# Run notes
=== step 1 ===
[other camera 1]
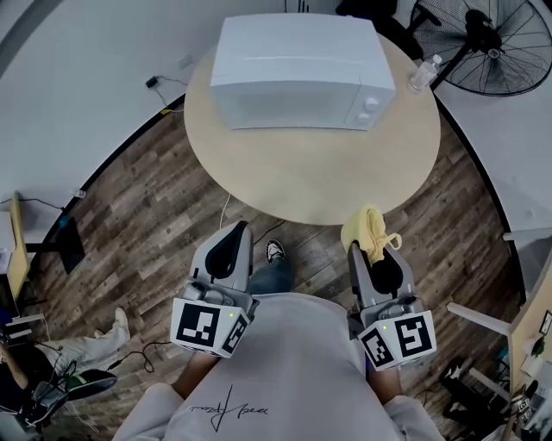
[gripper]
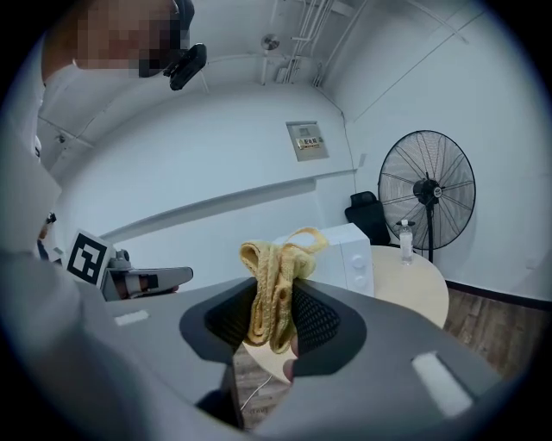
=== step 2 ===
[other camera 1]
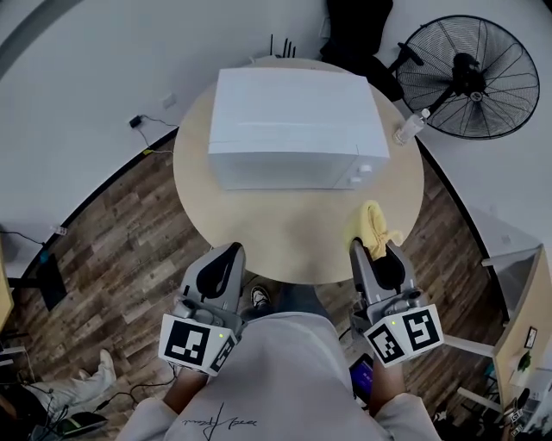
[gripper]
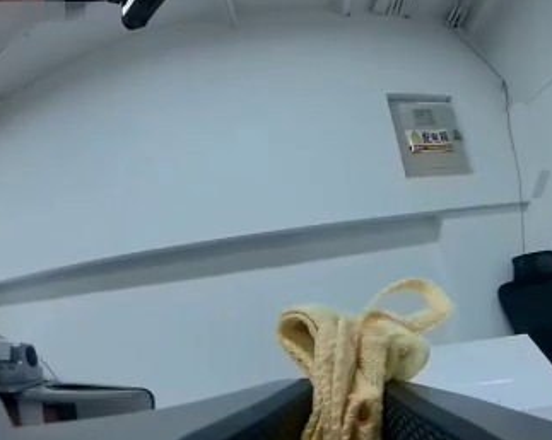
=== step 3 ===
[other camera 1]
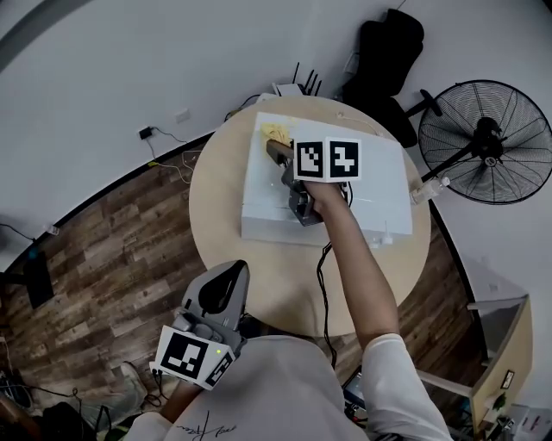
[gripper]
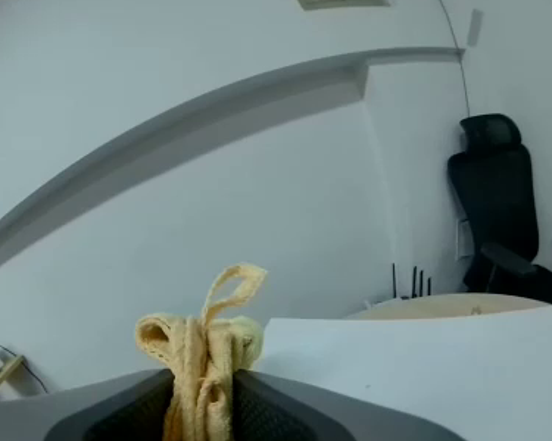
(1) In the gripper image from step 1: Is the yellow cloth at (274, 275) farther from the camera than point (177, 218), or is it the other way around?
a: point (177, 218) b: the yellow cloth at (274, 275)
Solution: a
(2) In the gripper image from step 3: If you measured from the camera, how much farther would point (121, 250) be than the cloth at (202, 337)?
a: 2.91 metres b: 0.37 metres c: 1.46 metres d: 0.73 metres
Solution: d
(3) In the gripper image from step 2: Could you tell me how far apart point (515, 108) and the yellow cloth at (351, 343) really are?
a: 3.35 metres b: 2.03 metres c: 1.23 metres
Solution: b
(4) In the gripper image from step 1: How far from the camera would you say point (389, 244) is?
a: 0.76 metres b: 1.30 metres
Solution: b
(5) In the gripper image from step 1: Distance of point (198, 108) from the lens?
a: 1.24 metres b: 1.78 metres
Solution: a
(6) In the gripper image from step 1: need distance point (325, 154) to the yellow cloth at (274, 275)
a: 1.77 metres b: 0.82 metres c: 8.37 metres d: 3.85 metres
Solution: a
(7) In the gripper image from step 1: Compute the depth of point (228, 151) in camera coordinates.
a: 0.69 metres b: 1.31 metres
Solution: b
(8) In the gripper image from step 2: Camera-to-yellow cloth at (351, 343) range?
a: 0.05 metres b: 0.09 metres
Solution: b
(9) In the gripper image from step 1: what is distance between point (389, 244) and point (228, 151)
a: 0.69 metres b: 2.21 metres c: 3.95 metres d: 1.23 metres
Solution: b
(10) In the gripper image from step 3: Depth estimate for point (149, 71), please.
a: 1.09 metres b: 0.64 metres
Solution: b
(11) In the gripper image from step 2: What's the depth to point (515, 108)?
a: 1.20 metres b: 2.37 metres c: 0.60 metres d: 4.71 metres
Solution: a
